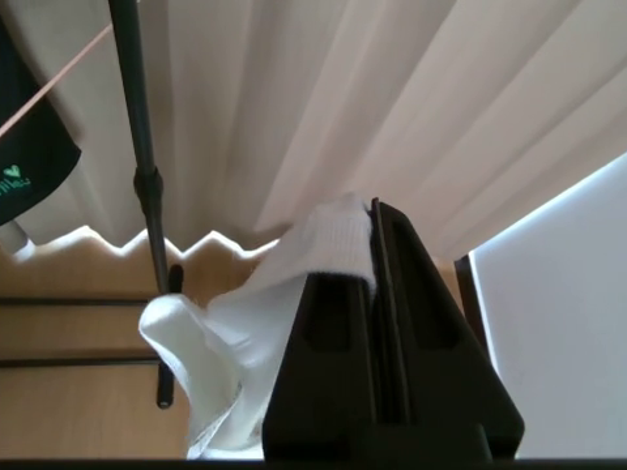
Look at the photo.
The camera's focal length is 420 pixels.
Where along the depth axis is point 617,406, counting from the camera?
Close to 97.2cm.
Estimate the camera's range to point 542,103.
Approximately 81.0cm.
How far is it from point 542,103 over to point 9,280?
It's about 140.1cm.
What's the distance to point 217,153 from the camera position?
Roughly 99.5cm.
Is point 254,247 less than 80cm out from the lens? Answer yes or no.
No.
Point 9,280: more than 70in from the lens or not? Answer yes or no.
No.
